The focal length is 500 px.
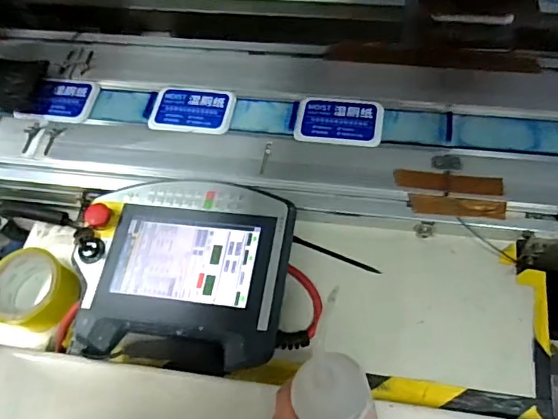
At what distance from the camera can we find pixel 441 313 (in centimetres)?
55.5

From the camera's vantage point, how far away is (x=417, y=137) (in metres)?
0.611

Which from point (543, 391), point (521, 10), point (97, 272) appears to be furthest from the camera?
point (521, 10)

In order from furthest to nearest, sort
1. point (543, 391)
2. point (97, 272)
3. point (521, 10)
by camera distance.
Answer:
point (521, 10)
point (97, 272)
point (543, 391)

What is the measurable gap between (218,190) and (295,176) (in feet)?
0.318

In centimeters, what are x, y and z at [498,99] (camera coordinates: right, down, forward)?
(29.2, -14.6, 63.6)

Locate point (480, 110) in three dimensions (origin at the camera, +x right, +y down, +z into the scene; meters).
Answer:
(0.256, -0.126, 0.609)

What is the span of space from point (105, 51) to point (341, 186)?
413mm

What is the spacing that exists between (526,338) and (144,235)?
43.7 cm

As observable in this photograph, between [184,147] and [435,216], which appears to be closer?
[435,216]

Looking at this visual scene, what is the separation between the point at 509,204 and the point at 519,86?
18.3 centimetres

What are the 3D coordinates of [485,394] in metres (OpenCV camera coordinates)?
(0.220, 0.196, 0.518)

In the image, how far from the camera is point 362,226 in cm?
59.4

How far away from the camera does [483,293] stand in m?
0.547

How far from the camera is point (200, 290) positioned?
0.543 meters

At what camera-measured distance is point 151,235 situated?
0.581 metres

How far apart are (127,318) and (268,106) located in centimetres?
31.5

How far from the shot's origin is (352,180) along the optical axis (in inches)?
23.75

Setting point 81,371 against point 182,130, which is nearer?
point 81,371

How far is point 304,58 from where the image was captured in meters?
0.711

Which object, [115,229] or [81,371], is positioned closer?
[81,371]

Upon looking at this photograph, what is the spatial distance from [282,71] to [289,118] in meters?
0.091

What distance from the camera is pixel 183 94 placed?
68.7cm
